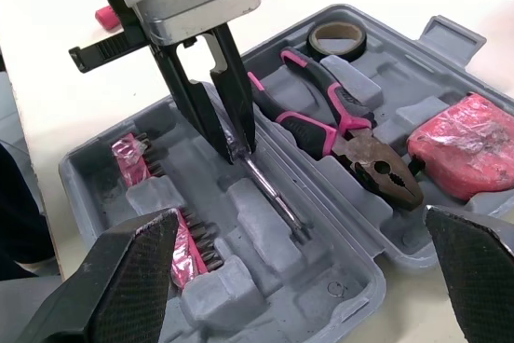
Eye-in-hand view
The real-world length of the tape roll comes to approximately 4.3 cm.
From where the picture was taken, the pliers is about 20.2 cm away.
